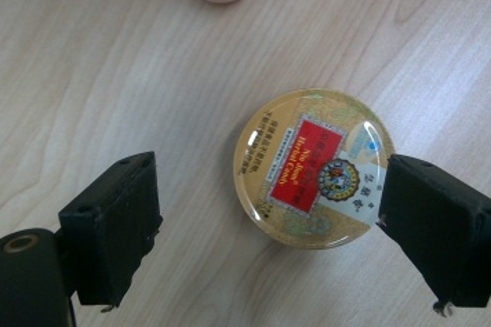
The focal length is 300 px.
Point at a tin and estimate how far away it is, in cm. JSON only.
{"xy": [315, 167], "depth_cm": 12.9}
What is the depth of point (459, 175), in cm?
14.6
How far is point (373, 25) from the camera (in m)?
0.149
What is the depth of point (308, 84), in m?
0.152
